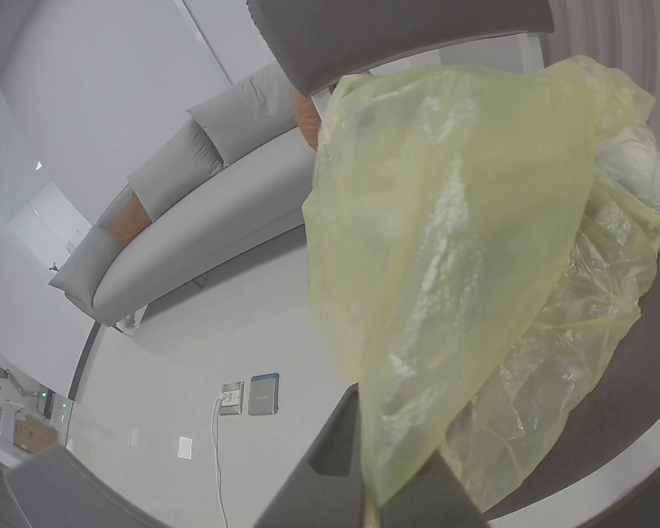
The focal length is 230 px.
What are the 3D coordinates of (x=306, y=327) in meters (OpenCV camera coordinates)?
(-0.084, 0.222, 0.793)

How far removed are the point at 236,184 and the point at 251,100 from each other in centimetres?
48.3

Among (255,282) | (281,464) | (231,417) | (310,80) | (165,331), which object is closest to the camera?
(310,80)

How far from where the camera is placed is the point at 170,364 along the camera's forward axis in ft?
3.401

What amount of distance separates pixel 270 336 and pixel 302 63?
2.725ft

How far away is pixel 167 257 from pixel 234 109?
2.674 ft

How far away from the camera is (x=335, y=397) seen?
58.9 cm

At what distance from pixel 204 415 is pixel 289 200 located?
2.985 feet

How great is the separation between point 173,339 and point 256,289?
64.1 cm

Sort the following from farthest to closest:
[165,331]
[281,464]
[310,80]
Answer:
[165,331] > [281,464] > [310,80]

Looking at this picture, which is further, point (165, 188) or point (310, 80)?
point (165, 188)

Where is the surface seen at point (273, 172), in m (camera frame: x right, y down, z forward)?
(-0.217, -0.341, 0.826)

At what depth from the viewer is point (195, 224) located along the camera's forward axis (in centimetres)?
96.8

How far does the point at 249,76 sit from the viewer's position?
0.954 meters

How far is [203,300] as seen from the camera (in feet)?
4.108

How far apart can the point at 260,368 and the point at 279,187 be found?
2.177 ft

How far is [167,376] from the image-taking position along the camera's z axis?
0.990 m

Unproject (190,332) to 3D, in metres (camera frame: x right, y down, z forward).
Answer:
(-0.750, 0.358, 1.115)

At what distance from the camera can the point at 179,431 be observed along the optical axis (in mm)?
743

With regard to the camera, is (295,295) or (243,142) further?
(243,142)

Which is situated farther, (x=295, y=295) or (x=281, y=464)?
(x=295, y=295)

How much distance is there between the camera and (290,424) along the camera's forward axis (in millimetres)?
593

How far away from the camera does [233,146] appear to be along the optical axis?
3.801 feet
